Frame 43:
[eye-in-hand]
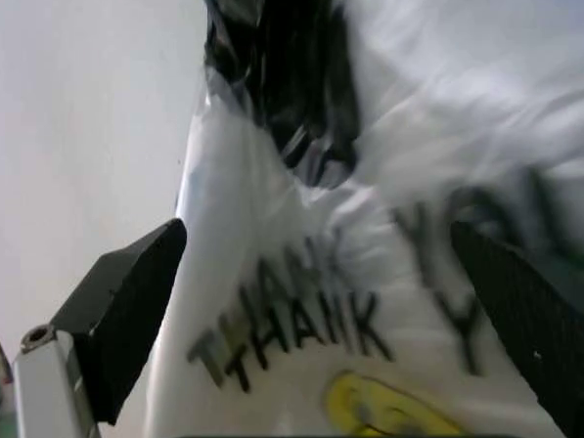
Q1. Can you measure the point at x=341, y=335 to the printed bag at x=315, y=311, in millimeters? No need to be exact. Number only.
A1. 19

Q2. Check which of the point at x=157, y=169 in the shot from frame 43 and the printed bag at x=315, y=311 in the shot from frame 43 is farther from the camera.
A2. point at x=157, y=169 in the shot from frame 43

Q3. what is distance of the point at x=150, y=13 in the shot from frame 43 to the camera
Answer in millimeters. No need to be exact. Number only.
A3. 236

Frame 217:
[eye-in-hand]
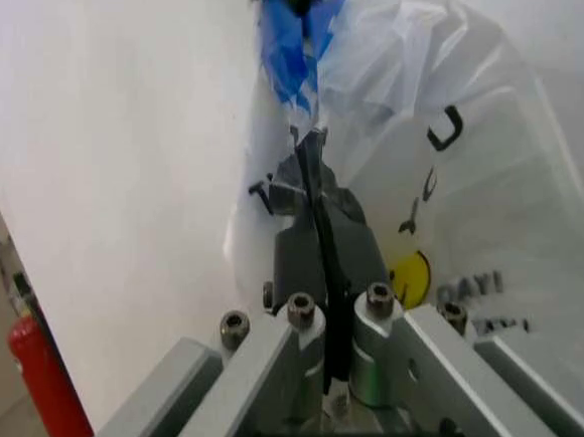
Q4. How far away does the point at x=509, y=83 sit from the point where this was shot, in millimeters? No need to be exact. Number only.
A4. 300

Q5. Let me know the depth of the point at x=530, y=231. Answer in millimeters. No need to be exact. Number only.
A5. 312

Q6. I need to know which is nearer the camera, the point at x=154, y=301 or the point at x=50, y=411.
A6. point at x=154, y=301

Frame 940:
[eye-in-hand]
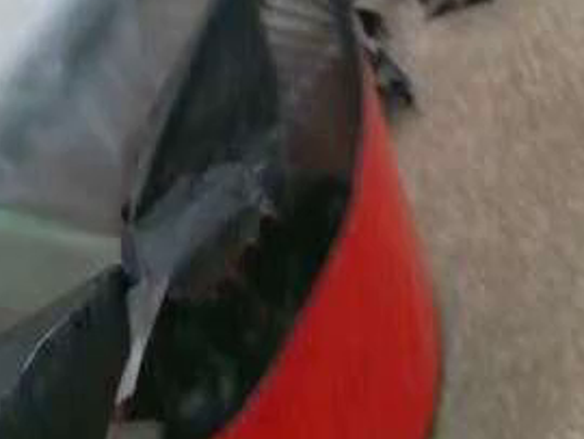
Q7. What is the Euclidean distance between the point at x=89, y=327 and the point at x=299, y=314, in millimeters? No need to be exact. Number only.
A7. 116

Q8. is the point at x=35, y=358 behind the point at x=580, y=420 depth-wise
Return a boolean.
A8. false

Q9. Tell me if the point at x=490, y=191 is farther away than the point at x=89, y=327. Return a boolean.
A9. true

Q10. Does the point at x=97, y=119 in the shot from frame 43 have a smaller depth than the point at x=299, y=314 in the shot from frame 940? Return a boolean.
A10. false

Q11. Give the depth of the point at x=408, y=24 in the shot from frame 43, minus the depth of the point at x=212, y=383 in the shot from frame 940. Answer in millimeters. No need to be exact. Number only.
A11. -73

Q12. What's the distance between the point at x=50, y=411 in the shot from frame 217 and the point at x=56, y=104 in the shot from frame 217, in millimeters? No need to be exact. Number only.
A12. 613

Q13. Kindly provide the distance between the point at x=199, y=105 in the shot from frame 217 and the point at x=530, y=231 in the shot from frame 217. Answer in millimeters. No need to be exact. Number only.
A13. 406

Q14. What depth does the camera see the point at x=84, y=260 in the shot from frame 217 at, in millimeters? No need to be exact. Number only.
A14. 648

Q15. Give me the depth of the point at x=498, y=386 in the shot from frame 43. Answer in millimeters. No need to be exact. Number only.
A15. 131

